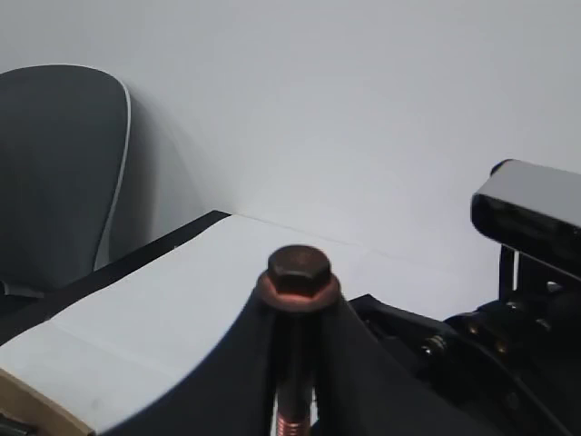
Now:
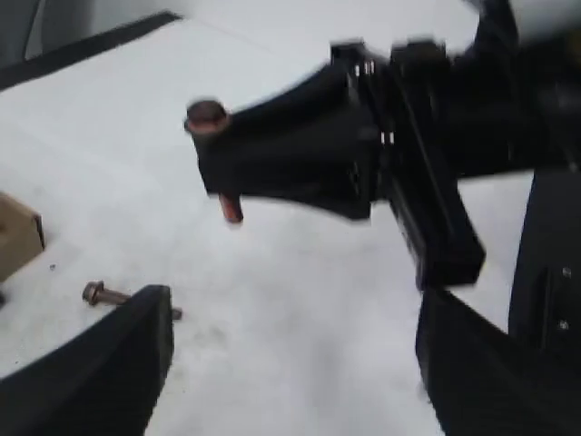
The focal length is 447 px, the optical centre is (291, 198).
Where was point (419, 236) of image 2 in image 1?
moved
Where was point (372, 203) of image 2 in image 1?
moved
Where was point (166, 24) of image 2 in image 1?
[218, 222]
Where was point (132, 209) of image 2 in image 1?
hidden
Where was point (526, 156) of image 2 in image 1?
moved
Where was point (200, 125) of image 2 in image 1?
moved
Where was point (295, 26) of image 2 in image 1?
[329, 210]
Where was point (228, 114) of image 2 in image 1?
moved
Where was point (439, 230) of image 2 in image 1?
moved
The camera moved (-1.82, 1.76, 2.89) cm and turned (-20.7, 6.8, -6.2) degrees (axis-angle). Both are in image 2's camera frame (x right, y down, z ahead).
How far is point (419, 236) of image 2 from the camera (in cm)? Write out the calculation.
In image 1: it moved, so can't triangulate
Depth by eye ≈ 14.6 cm
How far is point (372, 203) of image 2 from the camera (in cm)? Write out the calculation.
In image 1: it moved, so can't triangulate
Depth by eye ≈ 18.7 cm
